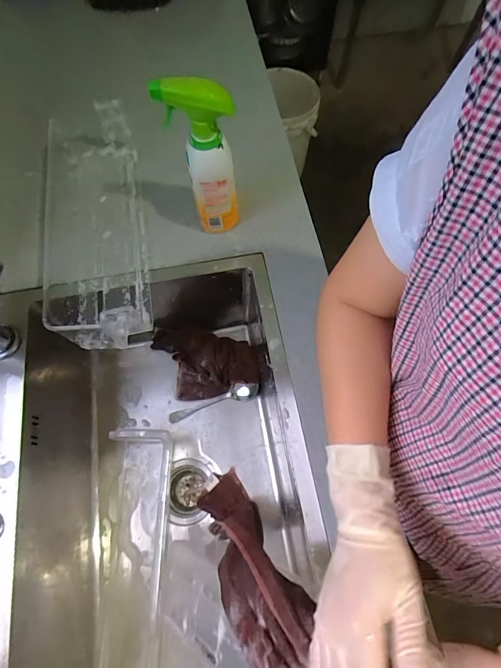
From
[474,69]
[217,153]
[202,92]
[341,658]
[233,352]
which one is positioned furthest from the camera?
[233,352]

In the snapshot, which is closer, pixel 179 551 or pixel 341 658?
pixel 341 658

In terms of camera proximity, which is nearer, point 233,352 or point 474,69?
point 474,69

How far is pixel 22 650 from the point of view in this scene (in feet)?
1.77

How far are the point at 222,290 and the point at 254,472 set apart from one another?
34.3 centimetres

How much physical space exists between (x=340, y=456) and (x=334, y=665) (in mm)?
144

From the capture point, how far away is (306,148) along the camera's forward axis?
1.56 metres

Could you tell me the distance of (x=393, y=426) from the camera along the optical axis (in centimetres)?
34.7

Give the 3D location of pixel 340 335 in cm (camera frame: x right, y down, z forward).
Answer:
(9.0, 0.1, 35.9)

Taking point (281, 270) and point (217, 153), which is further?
point (281, 270)

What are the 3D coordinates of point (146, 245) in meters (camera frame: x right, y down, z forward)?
(-0.173, -0.147, 0.599)

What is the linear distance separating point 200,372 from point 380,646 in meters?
0.53

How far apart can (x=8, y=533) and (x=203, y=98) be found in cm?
58.2

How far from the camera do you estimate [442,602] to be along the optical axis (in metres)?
0.59

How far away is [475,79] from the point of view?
0.19 m

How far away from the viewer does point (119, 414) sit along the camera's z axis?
697 mm

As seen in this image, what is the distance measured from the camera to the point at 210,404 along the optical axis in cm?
71.5

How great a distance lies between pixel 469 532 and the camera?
288mm

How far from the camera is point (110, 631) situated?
1.923ft

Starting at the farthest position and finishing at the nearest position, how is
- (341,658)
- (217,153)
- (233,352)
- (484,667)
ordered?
(233,352)
(217,153)
(484,667)
(341,658)

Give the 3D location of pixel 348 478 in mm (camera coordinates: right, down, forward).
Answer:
(84, 123, 306)

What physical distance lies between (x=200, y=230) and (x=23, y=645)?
69.5 cm
